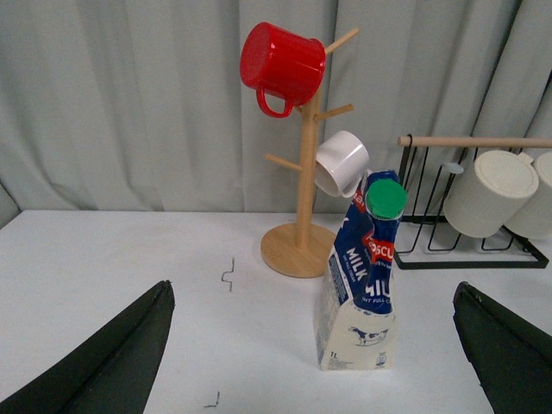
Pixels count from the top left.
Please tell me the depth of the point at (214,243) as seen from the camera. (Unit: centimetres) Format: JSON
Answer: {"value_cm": 54.8}
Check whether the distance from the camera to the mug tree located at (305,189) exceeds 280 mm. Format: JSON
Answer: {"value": true}
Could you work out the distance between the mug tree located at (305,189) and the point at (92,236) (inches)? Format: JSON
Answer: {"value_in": 14.1}
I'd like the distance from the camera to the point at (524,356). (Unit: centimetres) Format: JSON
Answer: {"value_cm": 7.5}
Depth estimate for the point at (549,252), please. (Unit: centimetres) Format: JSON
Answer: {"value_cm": 54.6}
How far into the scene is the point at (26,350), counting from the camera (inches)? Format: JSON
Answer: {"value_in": 14.8}
